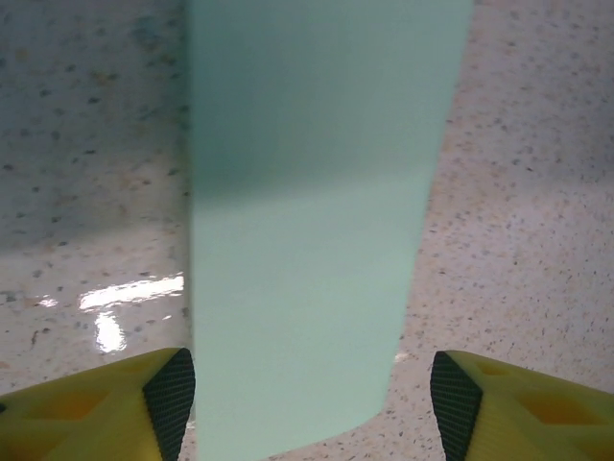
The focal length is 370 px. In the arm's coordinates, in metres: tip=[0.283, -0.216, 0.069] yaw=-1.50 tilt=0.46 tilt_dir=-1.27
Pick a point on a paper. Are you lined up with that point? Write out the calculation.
Paper: at (307, 211)
Spot straight below the gripper: (245, 267)
Gap right in the image ≈ 0.026 m
Gap up in the image ≈ 0.019 m
Image right, in the arm's axes = (cos(yaw), sin(yaw)) = (cos(-1.50), sin(-1.50)) = (0.071, -0.997)
Image up, in the arm's axes = (-sin(yaw), cos(yaw)) = (0.997, 0.071)
Move = gap right × image right + gap up × image up = 0.026 × (0.071, -0.997) + 0.019 × (0.997, 0.071) = (0.021, -0.025) m
Goal = tip + move = (0.283, -0.216) + (0.021, -0.025) = (0.304, -0.241) m
Distance to move = √(0.021² + (-0.025)²) = 0.033 m
Lined up (within 0.02 m)? 0.033 ≥ 0.02, so no
